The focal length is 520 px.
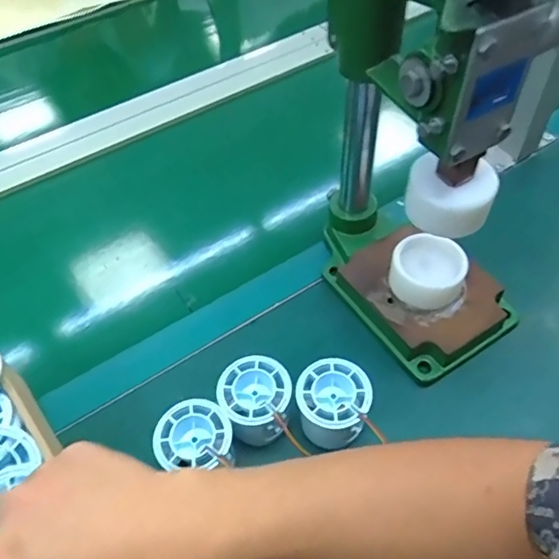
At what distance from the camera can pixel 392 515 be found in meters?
0.262

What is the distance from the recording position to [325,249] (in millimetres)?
543

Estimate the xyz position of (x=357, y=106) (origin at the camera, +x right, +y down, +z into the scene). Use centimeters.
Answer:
(6.4, -14.2, 42.7)

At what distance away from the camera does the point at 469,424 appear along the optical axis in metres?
0.482

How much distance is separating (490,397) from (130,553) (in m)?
0.356

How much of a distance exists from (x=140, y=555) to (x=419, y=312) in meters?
0.296

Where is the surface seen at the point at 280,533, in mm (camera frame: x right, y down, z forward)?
(1, 127, 260)

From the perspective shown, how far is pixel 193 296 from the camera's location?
0.526 meters

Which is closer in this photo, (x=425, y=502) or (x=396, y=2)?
(x=425, y=502)

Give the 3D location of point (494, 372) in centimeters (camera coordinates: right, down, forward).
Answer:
(20.2, 8.7, 48.7)

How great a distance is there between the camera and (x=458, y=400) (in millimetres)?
488

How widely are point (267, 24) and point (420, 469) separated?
3.582ft

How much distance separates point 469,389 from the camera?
1.600 feet

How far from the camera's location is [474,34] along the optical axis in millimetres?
268

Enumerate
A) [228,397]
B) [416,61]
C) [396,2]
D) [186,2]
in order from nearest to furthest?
[416,61]
[396,2]
[228,397]
[186,2]

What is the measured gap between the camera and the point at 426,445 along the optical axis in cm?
29.9

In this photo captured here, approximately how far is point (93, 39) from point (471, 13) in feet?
3.844

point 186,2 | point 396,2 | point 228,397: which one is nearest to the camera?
point 396,2

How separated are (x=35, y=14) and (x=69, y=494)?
1051 mm

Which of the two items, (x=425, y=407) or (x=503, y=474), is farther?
(x=425, y=407)

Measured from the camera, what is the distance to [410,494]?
0.269m

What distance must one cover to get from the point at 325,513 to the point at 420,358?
8.60 inches

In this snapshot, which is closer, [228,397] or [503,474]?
[503,474]
